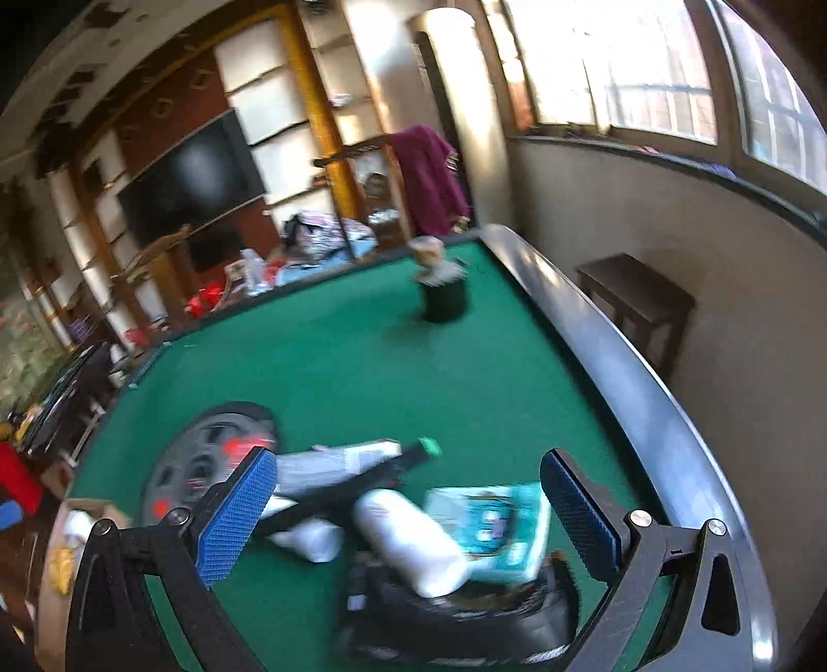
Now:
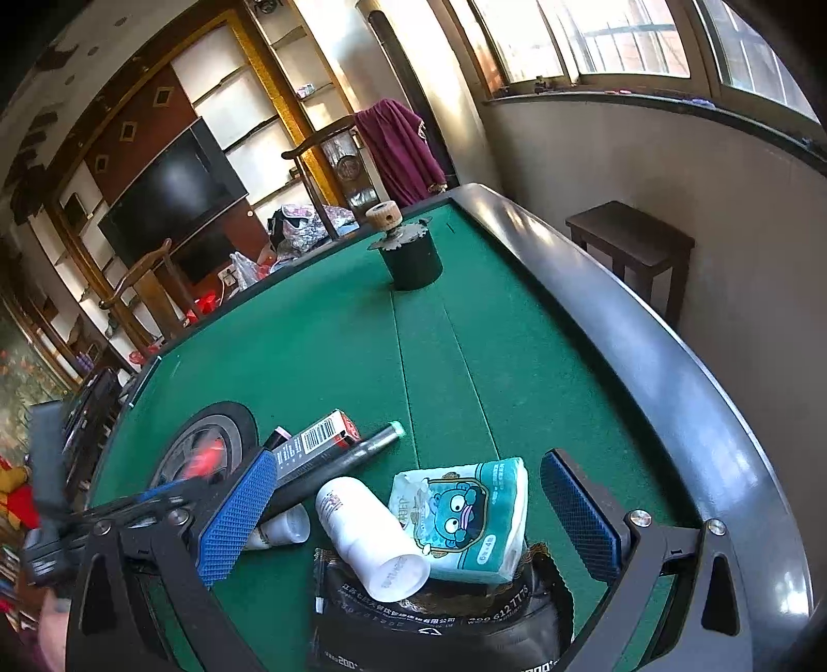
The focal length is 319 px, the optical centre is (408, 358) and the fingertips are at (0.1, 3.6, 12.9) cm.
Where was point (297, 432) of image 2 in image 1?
[336, 445]
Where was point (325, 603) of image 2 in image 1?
[366, 599]
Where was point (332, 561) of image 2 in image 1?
[375, 562]
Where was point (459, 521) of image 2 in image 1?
[494, 531]
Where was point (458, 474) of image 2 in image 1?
[493, 493]
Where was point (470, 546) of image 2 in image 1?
[501, 551]
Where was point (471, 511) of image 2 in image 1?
[506, 524]
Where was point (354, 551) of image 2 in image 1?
[405, 554]
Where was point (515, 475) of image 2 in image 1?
[539, 496]
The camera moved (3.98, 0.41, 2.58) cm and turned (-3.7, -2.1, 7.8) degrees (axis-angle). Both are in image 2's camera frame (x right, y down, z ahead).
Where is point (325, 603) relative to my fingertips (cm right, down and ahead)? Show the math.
Same point in image 1: (366, 599)
Lens distortion: too large to triangulate
Depth: about 12.2 cm
Right of the camera: about -4.2 cm
Down from the camera: about 12.4 cm
From the fingertips = (right, down, depth) - fingertips = (-4.2, 12.4, 12.2) - (0.1, 3.6, 12.9) = (-4.3, 8.8, -0.7) cm
Is that point where the fingertips would close? no
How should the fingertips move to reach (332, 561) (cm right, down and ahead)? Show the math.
Same point in image 1: (375, 562)
Lens distortion: too large to triangulate
Depth: about 13.4 cm
Right of the camera: about -3.8 cm
Down from the camera: about 10.2 cm
From the fingertips = (right, down, depth) - fingertips = (-3.8, 10.2, 13.4) - (0.1, 3.6, 12.9) = (-3.9, 6.6, 0.5) cm
Is that point where the fingertips would close? no
